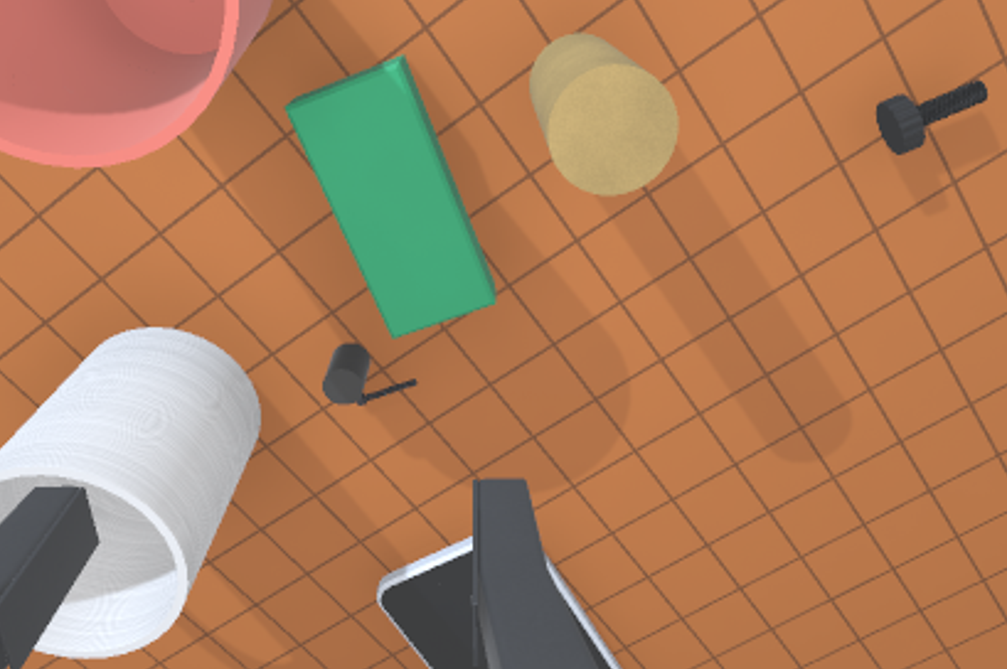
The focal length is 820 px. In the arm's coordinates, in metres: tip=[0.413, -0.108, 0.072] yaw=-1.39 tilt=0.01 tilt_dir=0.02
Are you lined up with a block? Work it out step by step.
Block: at (395, 197)
Spot straight below the gripper: (376, 237)
Gap right in the picture ≈ 0.008 m
Gap up in the picture ≈ 0.014 m
Picture right, in the arm's axes = (cos(yaw), sin(yaw)) = (cos(-1.39), sin(-1.39)) = (0.180, -0.984)
Picture up, in the arm's axes = (-sin(yaw), cos(yaw)) = (0.984, 0.180)
Move = gap right × picture right + gap up × picture up = 0.008 × (0.180, -0.984) + 0.014 × (0.984, 0.180) = (0.015, -0.005) m
Goal = tip + move = (0.413, -0.108) + (0.015, -0.005) = (0.428, -0.113) m
Length of the move = √(0.015² + (-0.005)²) = 0.016 m
Lined up (within 0.02 m)? 0.016 < 0.02, so yes
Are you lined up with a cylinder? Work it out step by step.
Cylinder: at (601, 114)
Spot straight below the gripper: (376, 237)
Gap right in the picture ≈ 0.066 m
Gap up in the picture ≈ 0.052 m
Picture right, in the arm's axes = (cos(yaw), sin(yaw)) = (cos(-1.39), sin(-1.39)) = (0.180, -0.984)
Picture up, in the arm's axes = (-sin(yaw), cos(yaw)) = (0.984, 0.180)
Move = gap right × picture right + gap up × picture up = 0.066 × (0.180, -0.984) + 0.052 × (0.984, 0.180) = (0.063, -0.056) m
Goal = tip + move = (0.413, -0.108) + (0.063, -0.056) = (0.476, -0.164) m
Length of the move = √(0.063² + (-0.056)²) = 0.084 m
Lined up (within 0.02 m)? 0.084 ≥ 0.02, so no
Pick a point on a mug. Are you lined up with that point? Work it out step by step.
Mug: at (131, 441)
Spot straight below the gripper: (376, 237)
Gap right in the picture ≈ -0.073 m
Gap up in the picture ≈ -0.047 m
Picture right, in the arm's axes = (cos(yaw), sin(yaw)) = (cos(-1.39), sin(-1.39)) = (0.180, -0.984)
Picture up, in the arm's axes = (-sin(yaw), cos(yaw)) = (0.984, 0.180)
Move = gap right × picture right + gap up × picture up = -0.073 × (0.180, -0.984) + (-0.047) × (0.984, 0.180) = (-0.059, 0.063) m
Goal = tip + move = (0.413, -0.108) + (-0.059, 0.063) = (0.354, -0.045) m
Length of the move = √((-0.059)² + 0.063²) = 0.086 m
Lined up (within 0.02 m)? 0.086 ≥ 0.02, so no
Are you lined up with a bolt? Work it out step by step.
Bolt: at (385, 392)
Spot straight below the gripper: (376, 237)
Gap right in the picture ≈ -0.003 m
Gap up in the picture ≈ -0.071 m
Picture right, in the arm's axes = (cos(yaw), sin(yaw)) = (cos(-1.39), sin(-1.39)) = (0.180, -0.984)
Picture up, in the arm's axes = (-sin(yaw), cos(yaw)) = (0.984, 0.180)
Move = gap right × picture right + gap up × picture up = -0.003 × (0.180, -0.984) + (-0.071) × (0.984, 0.180) = (-0.070, -0.010) m
Goal = tip + move = (0.413, -0.108) + (-0.070, -0.010) = (0.343, -0.118) m
Length of the move = √((-0.070)² + (-0.010)²) = 0.071 m
Lined up (within 0.02 m)? 0.071 ≥ 0.02, so no
